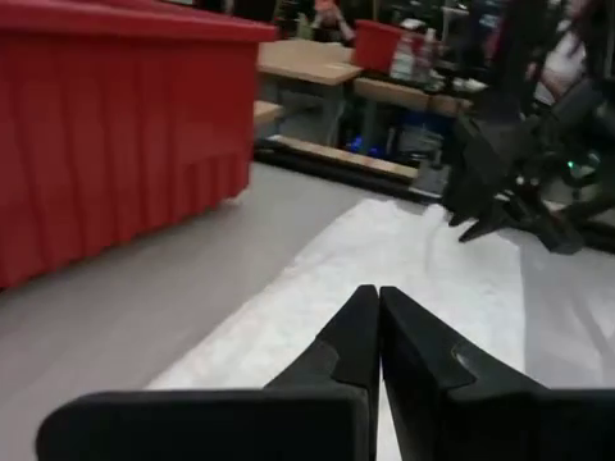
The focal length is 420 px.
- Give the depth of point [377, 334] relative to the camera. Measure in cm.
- 7.7 cm.
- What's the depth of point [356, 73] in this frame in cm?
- 203.6 cm.
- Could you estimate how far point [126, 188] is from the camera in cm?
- 37.6 cm.
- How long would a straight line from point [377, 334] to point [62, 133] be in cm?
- 30.5 cm.
